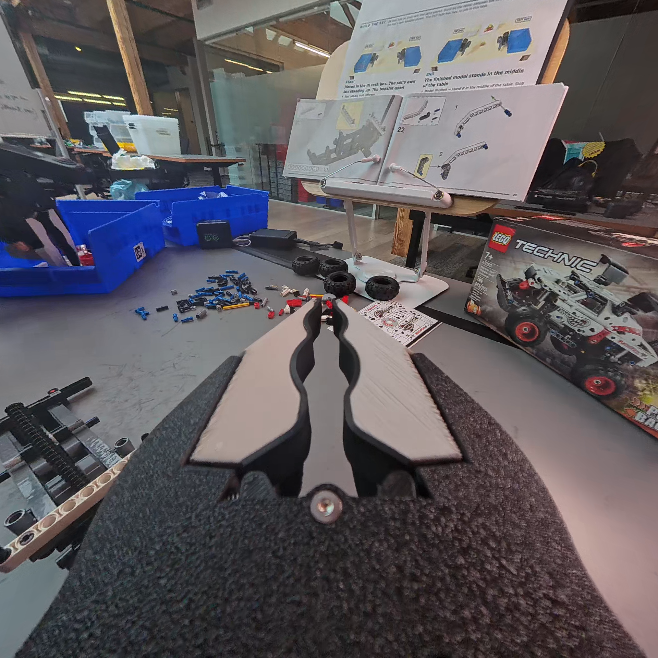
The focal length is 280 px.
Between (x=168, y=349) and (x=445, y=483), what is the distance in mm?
361

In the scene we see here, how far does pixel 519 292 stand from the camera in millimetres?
341

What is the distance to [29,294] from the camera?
1.436 ft

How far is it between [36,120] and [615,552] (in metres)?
2.91

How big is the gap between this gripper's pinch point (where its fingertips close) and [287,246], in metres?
0.58

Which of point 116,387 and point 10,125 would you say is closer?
point 116,387

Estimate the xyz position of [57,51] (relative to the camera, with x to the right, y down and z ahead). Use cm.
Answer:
(-456.9, -466.1, 463.8)

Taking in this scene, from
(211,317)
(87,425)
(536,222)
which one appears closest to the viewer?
(87,425)

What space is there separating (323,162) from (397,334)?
320 millimetres

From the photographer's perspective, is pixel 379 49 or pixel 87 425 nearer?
pixel 87 425

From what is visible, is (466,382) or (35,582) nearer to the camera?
(35,582)

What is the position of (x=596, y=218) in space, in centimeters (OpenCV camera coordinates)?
(114.5, -47.1, 118.1)

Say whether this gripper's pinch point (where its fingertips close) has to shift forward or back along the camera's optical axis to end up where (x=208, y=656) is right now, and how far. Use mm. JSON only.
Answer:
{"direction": "back", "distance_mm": 116}

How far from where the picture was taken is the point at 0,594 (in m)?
0.15

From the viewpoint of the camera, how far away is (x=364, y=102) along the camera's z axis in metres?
0.43

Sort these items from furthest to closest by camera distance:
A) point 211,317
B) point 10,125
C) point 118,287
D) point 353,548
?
point 10,125, point 118,287, point 211,317, point 353,548

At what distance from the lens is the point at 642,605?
0.513 feet

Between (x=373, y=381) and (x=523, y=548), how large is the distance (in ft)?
0.16

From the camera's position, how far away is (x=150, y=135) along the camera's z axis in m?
3.63

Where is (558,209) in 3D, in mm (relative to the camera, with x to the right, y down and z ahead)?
(1146, -597, 1379)

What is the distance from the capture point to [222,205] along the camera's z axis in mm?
703

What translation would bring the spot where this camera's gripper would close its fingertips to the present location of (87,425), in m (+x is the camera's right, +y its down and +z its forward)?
(-0.186, 0.089, 0.061)

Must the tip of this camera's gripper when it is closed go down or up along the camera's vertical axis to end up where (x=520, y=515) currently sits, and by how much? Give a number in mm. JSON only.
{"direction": "down", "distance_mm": 51}

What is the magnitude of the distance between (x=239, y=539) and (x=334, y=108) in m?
0.57

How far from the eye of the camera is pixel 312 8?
3.53 m

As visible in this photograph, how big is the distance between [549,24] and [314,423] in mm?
509

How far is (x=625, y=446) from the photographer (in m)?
0.24
